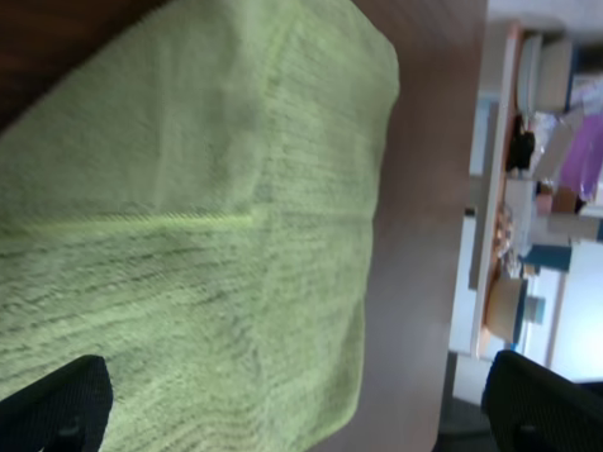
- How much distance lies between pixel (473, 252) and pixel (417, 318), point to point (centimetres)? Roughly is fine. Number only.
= 53
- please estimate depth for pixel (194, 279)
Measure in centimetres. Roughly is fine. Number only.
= 18
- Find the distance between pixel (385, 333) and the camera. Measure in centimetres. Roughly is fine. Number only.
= 44
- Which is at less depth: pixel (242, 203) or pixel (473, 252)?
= pixel (242, 203)
